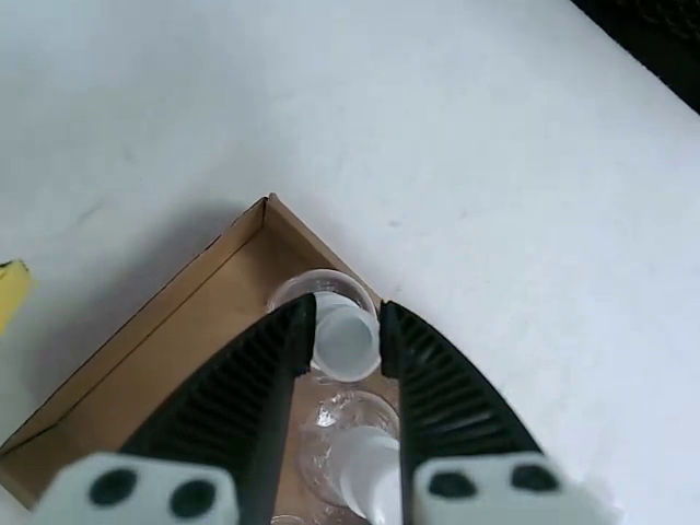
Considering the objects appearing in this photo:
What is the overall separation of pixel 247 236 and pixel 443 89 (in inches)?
5.79

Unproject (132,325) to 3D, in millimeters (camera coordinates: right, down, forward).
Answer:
(-86, 28, 203)

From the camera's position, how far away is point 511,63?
30.4 centimetres

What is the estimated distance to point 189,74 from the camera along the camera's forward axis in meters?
0.274

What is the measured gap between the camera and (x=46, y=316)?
0.246m

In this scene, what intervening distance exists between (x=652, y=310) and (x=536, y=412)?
9.6cm

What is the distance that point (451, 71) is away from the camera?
29.7 centimetres

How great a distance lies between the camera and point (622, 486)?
27.7cm

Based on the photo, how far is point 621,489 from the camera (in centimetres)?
27.7

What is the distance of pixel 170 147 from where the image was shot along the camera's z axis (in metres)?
0.266

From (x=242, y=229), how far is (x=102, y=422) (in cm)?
11.7

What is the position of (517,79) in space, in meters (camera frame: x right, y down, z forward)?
(0.105, -0.108, 0.303)

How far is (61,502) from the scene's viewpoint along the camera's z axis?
7.2 cm

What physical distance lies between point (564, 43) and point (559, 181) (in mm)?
90

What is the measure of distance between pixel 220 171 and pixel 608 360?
0.243 metres

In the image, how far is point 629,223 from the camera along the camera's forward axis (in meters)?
0.301

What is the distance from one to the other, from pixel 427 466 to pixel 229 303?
18.9cm

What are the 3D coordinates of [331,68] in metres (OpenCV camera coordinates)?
(-0.007, -0.109, 0.287)
